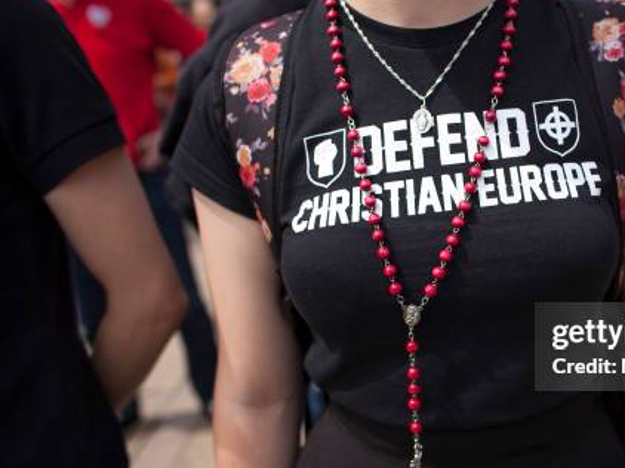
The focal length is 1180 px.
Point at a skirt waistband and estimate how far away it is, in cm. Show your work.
Position in the image: (485, 437)
Endpoints: (328, 413), (606, 422)
Span in the image = √((606 − 328)² + (422 − 413)²) = 278 px
Actual span ≈ 23.8 cm
Depth = focal length × actual span / span in the image = 1180 × 23.8 / 278 = 101.0 cm
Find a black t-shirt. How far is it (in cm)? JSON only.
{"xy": [418, 190], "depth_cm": 96.4}
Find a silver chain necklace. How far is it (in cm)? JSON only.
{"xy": [422, 110], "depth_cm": 97.3}
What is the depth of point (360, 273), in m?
0.954
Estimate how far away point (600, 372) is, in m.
1.053
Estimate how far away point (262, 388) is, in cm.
108.4
